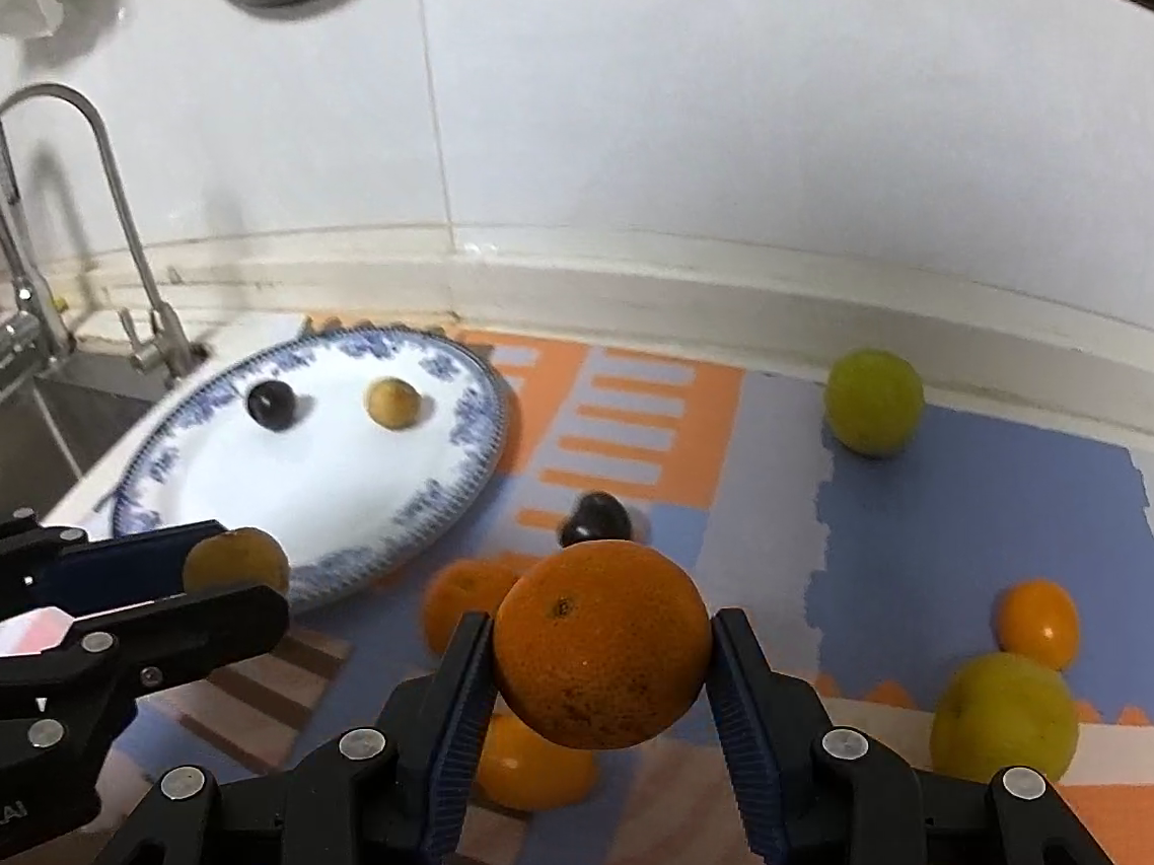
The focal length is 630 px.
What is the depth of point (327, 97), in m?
0.331
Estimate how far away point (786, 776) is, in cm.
7.0
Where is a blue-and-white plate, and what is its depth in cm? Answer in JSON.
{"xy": [352, 498], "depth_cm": 27.1}
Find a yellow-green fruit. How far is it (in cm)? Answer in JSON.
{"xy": [876, 393], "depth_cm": 25.6}
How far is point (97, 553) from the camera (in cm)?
11.8
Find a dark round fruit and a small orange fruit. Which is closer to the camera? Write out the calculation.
Dark round fruit: pixel (600, 517), depth ≈ 23.1 cm
Small orange fruit: pixel (600, 645), depth ≈ 9.9 cm
Comparison: 9.9 < 23.1
Closer to the camera: small orange fruit
